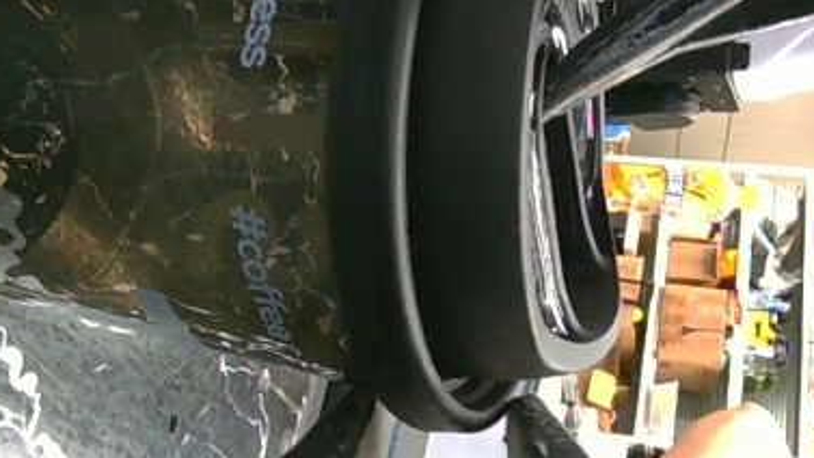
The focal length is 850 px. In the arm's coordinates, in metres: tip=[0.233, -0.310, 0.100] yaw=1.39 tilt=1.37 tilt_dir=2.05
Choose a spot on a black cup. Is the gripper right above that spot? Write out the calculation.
Black cup: pixel (178, 122)
Where the gripper would land: (19, 361)
Offset right in the picture ≈ -0.037 m (measured parallel to the ground, though from here the point appears right of the landing spot)
Offset up in the picture ≈ 0.049 m
Picture right, in the arm's axes = (cos(yaw), sin(yaw)) = (cos(1.39), sin(1.39)) = (0.180, 0.984)
Picture up, in the arm's axes = (-sin(yaw), cos(yaw)) = (-0.984, 0.180)
Move = offset right * picture right + offset up * picture up = -0.037 * (0.180, 0.984) + 0.049 * (-0.984, 0.180) = (-0.055, -0.028) m
Target = tip + move = (0.233, -0.310) + (-0.055, -0.028) = (0.178, -0.338) m
Length of the move = sqrt((-0.055)^2 + (-0.028)^2) = 0.062 m
Lined up (within 0.02 m)? 0.062 >= 0.02, so no
